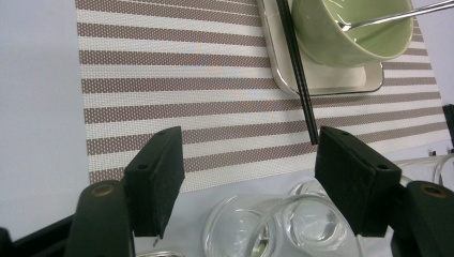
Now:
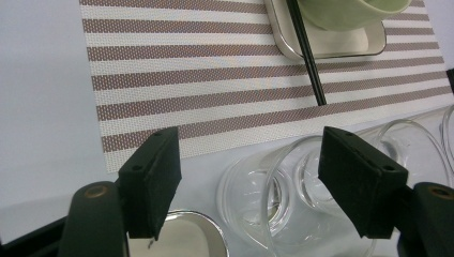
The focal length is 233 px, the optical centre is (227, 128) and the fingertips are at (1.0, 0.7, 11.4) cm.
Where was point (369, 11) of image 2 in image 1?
[367, 54]
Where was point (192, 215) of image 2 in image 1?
[174, 256]
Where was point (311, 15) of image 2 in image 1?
[309, 51]
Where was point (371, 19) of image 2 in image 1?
[369, 61]
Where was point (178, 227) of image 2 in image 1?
out of view
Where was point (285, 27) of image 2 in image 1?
[282, 61]
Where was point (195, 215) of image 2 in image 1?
[177, 256]
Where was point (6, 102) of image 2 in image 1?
out of view
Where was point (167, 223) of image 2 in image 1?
out of view
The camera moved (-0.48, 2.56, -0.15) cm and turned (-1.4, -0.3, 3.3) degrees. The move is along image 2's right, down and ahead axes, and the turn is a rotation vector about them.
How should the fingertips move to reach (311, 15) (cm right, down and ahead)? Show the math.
In image 1: (309, 51)
Lens distortion: small
Without the rotation = (309, 51) rotated by (1.4, 0.3, -3.3) degrees = (306, 40)
Parallax in y = 40 − 15 = 25 px
Pixels from centre = 40 − 128 = -88 px
Depth = (focal length × move down − pixels from centre × move ahead) ÷ parallax = (233 × 2.56 − (-88) × (-0.15)) ÷ 25 = (596.48 − 13.2) ÷ 25 = 583.28 ÷ 25 = 23.3 cm
Right of the camera = (x − centre x) × depth ÷ focal length = (311 − 227) × 23.3 ÷ 233 = 8.4 cm
Down from the camera = (y − centre y) × depth ÷ focal length = (15 − 128) × 23.3 ÷ 233 = -11.3 cm
From the fingertips = (right, down, depth) − fingertips = (8.4, -11.3, 23.3) − (1.0, 0.7, 11.4) = (7.4, -12.0, 11.9) cm
Would closing now pinch that exact spot? no
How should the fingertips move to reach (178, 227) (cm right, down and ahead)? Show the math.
In image 1: out of view, so can't triangulate
Depth by eye ≈ 16.1 cm
Right of the camera = (x − centre x) × depth ÷ focal length = (178 − 227) × 16.1 ÷ 233 = -3.4 cm
Down from the camera = (y − centre y) × depth ÷ focal length = (227 − 128) × 16.1 ÷ 233 = 6.8 cm
From the fingertips = (right, down, depth) − fingertips = (-3.4, 6.8, 16.1) − (1.0, 0.7, 11.4) = (-4.4, 6.1, 4.7) cm
Would closing now pinch that exact spot? no
